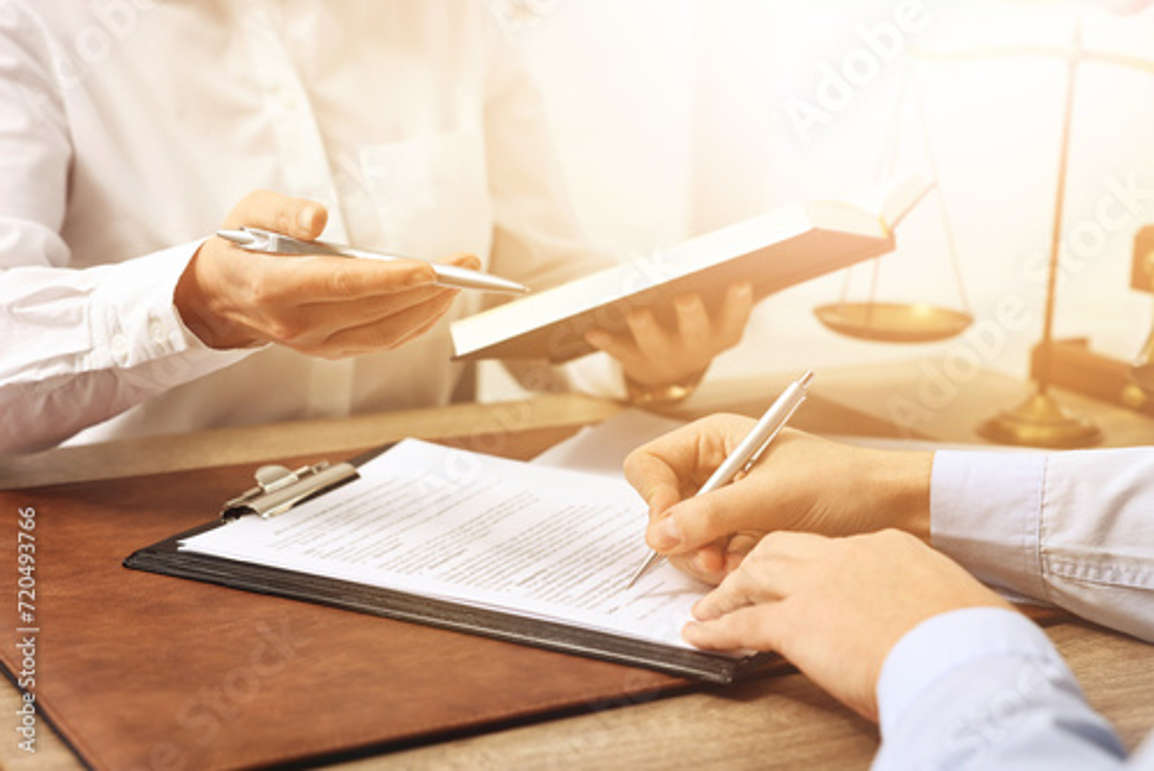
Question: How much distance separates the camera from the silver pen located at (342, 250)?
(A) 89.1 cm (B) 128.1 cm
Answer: (A)

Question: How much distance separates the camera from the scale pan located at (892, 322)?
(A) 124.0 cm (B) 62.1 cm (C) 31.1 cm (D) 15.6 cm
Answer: (A)

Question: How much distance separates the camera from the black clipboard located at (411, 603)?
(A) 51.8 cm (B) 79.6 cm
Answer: (B)

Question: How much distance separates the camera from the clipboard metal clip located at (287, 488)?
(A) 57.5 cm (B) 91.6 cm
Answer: (B)

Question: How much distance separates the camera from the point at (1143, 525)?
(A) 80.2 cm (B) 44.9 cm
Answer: (A)

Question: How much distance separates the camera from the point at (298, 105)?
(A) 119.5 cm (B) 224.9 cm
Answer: (A)

